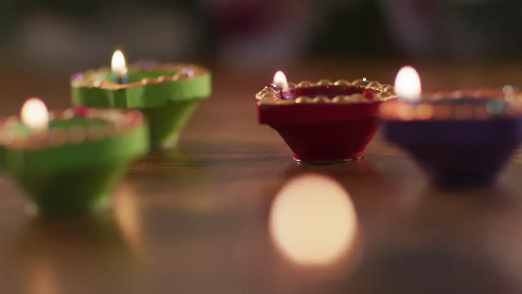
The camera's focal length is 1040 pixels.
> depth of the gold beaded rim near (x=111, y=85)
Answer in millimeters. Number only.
513
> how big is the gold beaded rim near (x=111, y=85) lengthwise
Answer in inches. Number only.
2.8
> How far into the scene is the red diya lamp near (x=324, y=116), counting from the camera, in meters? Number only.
0.469
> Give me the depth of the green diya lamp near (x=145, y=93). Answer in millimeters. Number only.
514
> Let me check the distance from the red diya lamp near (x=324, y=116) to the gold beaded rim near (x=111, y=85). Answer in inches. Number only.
4.4
